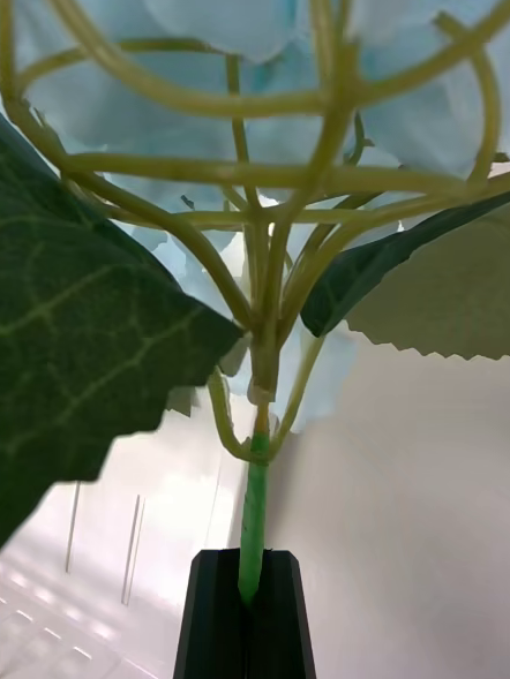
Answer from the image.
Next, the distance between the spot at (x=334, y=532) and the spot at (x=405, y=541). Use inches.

It's about 1.4 inches.

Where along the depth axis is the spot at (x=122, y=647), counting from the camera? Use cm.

That's 28.4 centimeters.

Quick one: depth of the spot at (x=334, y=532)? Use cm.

Roughly 23.5 centimeters.

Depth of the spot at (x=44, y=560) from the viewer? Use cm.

About 31.0 centimeters from the camera.

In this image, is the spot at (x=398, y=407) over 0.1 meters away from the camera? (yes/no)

Yes.

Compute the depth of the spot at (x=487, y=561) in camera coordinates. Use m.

I'd say 0.208 meters.

